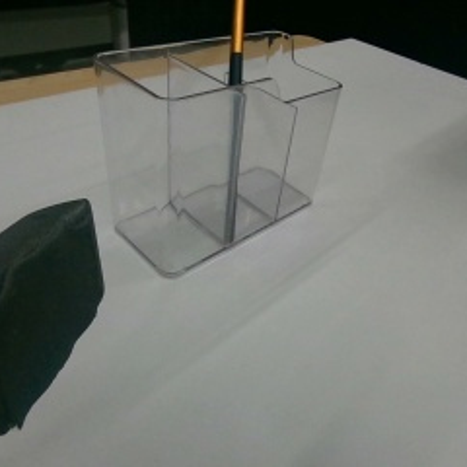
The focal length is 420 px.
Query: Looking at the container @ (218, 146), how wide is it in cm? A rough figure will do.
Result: 14 centimeters
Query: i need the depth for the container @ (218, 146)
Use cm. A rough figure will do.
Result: 20 centimeters
